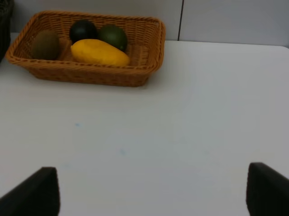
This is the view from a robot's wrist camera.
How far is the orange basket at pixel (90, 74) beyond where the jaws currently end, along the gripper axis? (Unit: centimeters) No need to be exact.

42cm.

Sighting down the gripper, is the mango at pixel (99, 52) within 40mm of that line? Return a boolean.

False

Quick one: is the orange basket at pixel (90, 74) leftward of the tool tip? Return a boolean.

True

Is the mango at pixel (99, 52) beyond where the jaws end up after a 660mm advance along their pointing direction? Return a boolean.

False

